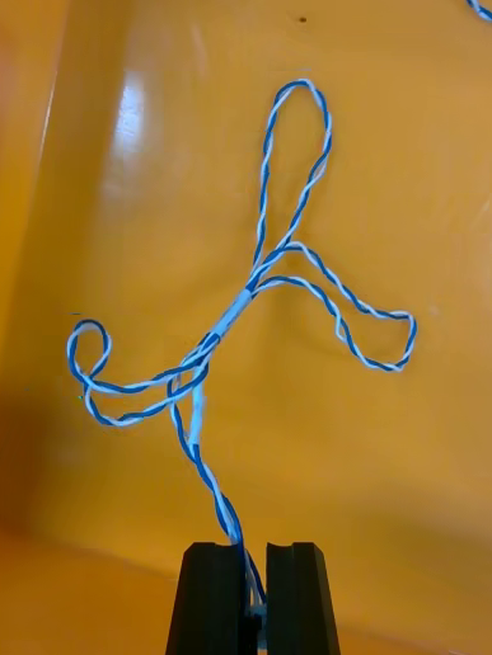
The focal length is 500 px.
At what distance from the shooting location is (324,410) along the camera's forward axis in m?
0.175

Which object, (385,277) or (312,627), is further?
(385,277)

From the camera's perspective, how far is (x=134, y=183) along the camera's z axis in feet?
0.549

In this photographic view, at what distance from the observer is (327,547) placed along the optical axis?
0.184m

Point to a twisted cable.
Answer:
[252,284]

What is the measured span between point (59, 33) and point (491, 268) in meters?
0.160

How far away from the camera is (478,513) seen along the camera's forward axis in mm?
177

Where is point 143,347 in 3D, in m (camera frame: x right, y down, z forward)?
(-0.036, 0.007, 0.177)

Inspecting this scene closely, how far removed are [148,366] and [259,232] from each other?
0.061 metres

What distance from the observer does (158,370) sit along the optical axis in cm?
17.8

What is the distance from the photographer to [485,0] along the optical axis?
148 mm

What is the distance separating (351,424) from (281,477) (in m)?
0.032

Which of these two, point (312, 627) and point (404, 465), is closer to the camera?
point (312, 627)

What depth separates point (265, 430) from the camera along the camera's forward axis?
179mm

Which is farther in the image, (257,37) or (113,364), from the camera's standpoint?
(113,364)

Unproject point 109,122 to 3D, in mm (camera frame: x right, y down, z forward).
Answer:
(-45, -68, 164)

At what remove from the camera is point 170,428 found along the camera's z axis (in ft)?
0.596

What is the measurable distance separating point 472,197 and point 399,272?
0.108 ft
